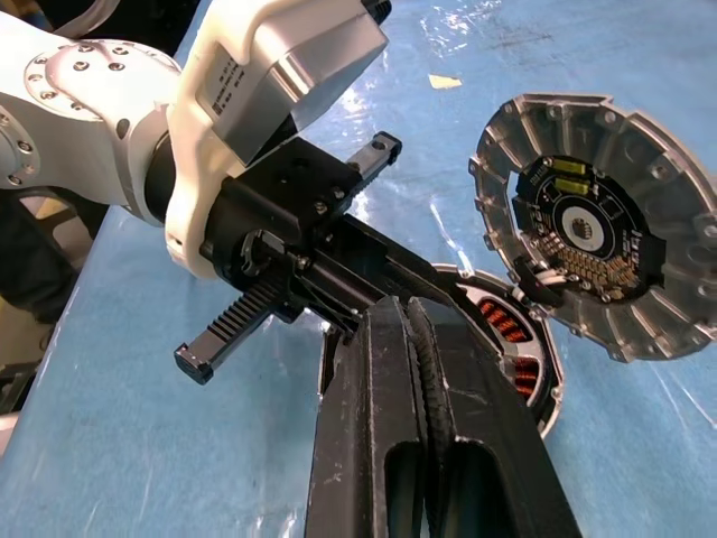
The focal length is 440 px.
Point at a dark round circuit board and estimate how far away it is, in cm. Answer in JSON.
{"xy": [578, 218], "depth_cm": 13.7}
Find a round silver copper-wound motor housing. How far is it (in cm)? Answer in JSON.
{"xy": [611, 213], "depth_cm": 12.5}
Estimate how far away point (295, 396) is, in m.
0.207
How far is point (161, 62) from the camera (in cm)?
16.4
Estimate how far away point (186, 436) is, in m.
0.203
